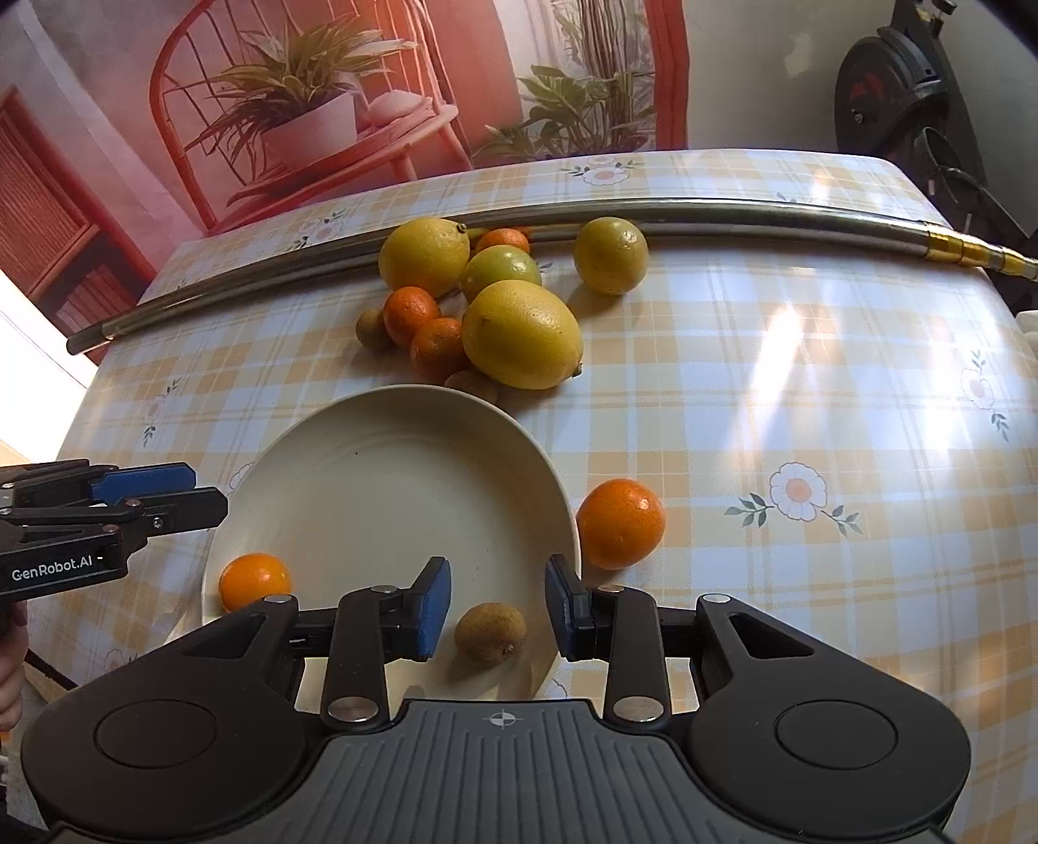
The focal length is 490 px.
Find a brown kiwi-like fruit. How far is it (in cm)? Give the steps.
Position in the image: (490, 632)
Endpoints: (467, 611), (511, 655)
Apparent size = sqrt((511 - 467)^2 + (655 - 611)^2) = 62 px
True size: about 2.5 cm
Depth = focal length * true size / apparent size = 490 * 2.5 / 62 = 19.8 cm
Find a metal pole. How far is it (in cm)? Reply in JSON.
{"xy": [714, 211], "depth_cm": 26.9}
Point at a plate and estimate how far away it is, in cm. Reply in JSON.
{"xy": [364, 455], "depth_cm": 26.1}
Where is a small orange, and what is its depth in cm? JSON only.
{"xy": [255, 580], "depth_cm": 21.0}
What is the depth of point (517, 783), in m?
0.05
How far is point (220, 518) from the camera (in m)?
0.20
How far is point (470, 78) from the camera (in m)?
0.58
